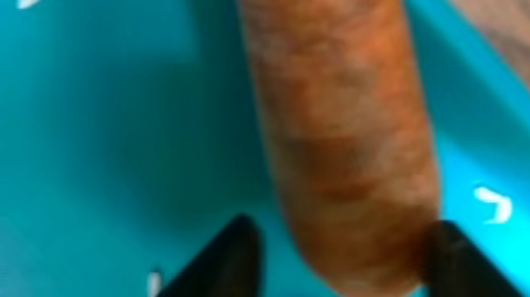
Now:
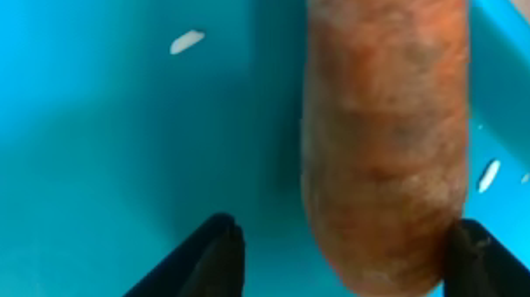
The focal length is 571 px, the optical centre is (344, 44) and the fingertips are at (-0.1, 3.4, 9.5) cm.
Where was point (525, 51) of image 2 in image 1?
[423, 4]
